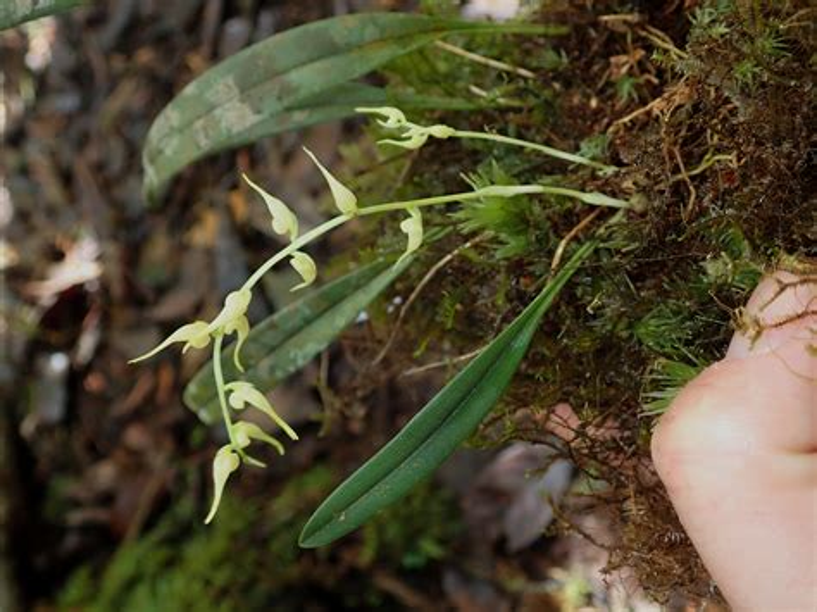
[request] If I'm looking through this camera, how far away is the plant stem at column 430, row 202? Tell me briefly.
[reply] The camera is 22.2 cm from the plant stem at column 430, row 202.
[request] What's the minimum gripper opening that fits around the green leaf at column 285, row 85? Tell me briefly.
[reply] 1.7 cm, roughly.
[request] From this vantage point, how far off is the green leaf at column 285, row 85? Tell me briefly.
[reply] Approximately 26.5 cm.
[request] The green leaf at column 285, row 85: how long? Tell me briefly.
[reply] It's about 8.1 cm long.
